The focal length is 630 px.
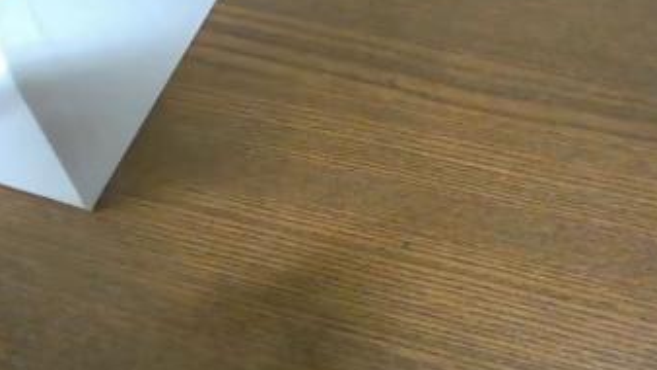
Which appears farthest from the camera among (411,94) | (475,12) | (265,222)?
(475,12)

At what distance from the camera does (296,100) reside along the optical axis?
0.831ft

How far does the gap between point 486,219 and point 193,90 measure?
4.93 inches

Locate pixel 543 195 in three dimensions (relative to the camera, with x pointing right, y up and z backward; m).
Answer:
(0.077, -0.004, -0.231)

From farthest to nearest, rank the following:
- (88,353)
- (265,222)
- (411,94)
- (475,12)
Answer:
(475,12) > (411,94) > (265,222) > (88,353)

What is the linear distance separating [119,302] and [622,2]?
24.8 cm

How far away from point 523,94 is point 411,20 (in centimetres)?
6.0

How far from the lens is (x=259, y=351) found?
196 millimetres

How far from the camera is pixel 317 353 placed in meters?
0.196

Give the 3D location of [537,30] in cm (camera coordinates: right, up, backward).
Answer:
(9.0, 6.7, -27.8)

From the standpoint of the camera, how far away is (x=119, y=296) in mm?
205

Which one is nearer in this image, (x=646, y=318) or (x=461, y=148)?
(x=646, y=318)

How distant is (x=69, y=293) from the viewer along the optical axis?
20.5cm

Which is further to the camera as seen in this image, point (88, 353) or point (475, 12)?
point (475, 12)

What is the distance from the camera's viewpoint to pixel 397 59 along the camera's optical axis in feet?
0.875

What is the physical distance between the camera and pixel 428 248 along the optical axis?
217 mm

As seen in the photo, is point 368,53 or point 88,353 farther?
point 368,53

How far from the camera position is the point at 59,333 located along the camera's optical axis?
0.197 metres

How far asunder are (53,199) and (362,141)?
0.116 meters

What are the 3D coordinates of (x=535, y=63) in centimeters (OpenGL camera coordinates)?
(8.6, 5.0, -26.6)

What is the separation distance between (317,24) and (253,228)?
0.344 feet

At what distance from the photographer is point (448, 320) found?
0.203 meters

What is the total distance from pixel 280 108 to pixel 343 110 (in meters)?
0.025
